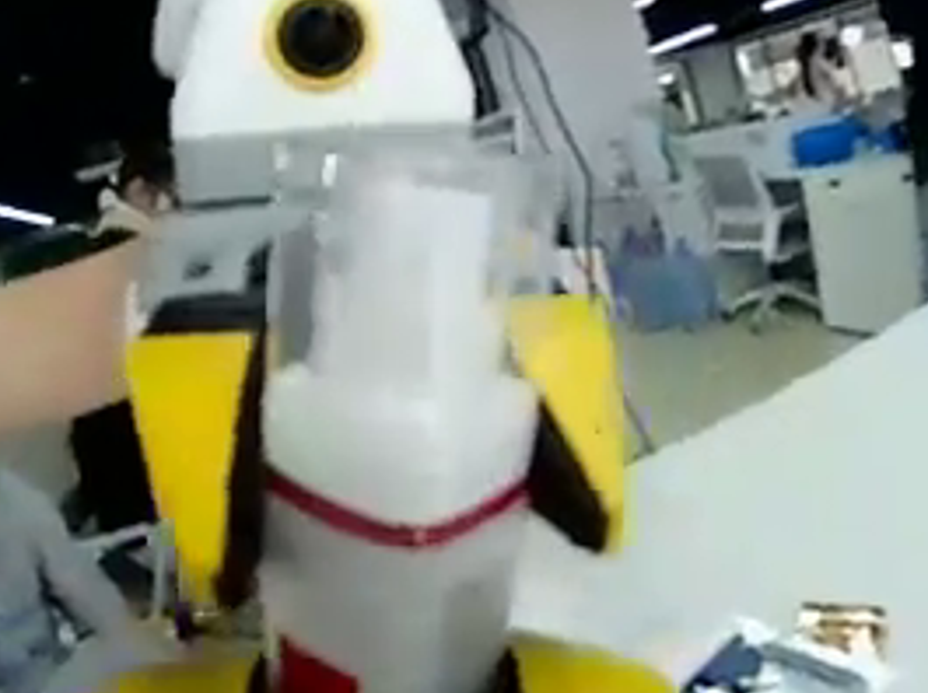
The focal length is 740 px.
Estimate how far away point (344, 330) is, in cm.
8.2
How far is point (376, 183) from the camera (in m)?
0.08
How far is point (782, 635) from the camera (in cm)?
38.6
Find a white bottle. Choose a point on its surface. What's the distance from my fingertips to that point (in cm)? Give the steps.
Where the fingertips would meet: pixel (453, 617), depth ≈ 12.8 cm
White bottle: pixel (404, 418), depth ≈ 7.9 cm
Forward = object depth - fingertip depth = 7.9 - 12.8 = -4.9 cm
Right of the fingertips ≈ -1.0 cm
Down from the fingertips ≈ -4.5 cm
Distance = √(forward² + right² + down²) = √((-4.9)² + (-1.0)² + (-4.5)²) = 6.7 cm
